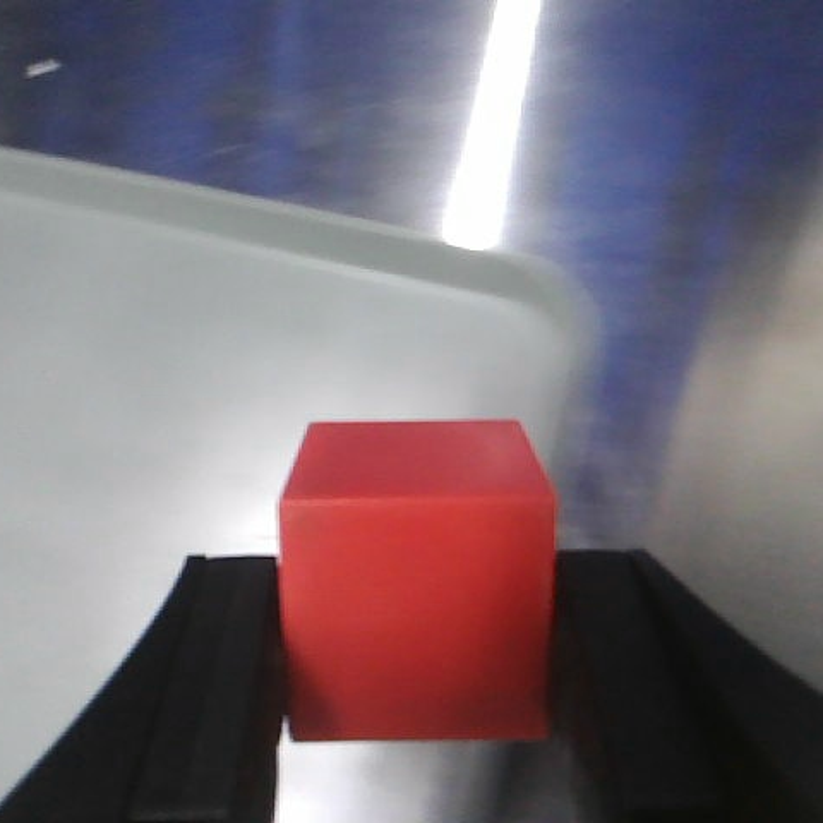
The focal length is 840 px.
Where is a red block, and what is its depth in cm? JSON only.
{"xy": [420, 523], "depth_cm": 10.4}
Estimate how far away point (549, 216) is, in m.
0.289
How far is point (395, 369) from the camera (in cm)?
27.0
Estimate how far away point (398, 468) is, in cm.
11.6
